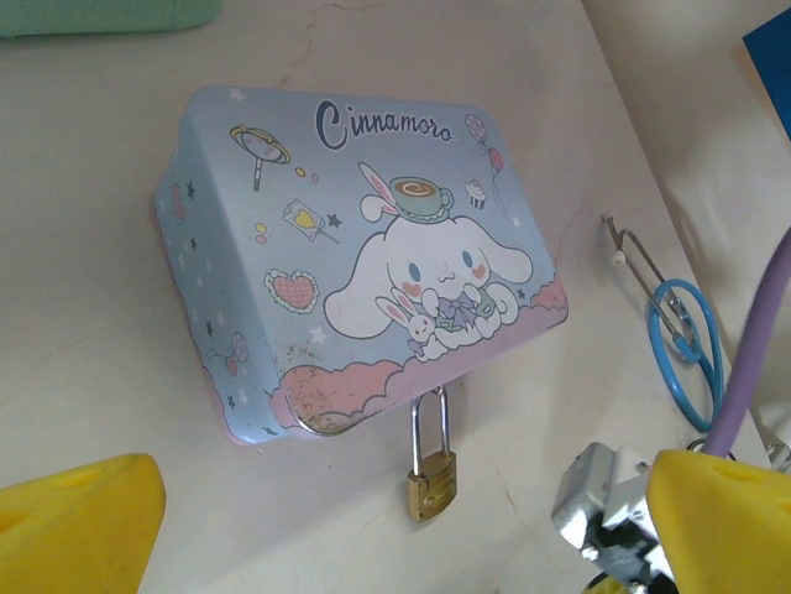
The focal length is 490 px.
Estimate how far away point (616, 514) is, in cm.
16.9
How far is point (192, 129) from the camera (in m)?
0.164
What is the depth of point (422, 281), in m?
0.203
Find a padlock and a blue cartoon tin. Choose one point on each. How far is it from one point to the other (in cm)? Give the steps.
Padlock: at (433, 482), depth ~ 23.9 cm
Blue cartoon tin: at (357, 260), depth ~ 18.5 cm
Offset in the image plane ~ 11.0 cm
Depth offset = 23.9 - 18.5 = 5.4 cm
Distance = sqrt(offset in the image plane**2 + depth offset**2) = sqrt(11.0**2 + 5.4**2) = 12.3 cm
